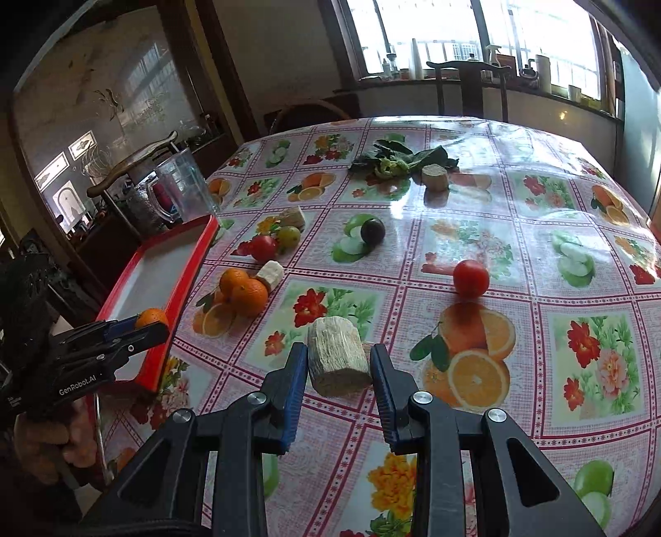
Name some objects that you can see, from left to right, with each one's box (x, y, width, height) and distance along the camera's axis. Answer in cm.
1. clear glass pitcher: [148, 149, 73, 74], 35.9 cm
2. red tomato: [250, 235, 27, 29], 27.9 cm
3. green round fruit: [276, 226, 25, 23], 28.8 cm
4. green round fruit: [344, 213, 31, 23], 30.5 cm
5. red tomato: [453, 259, 37, 40], 18.0 cm

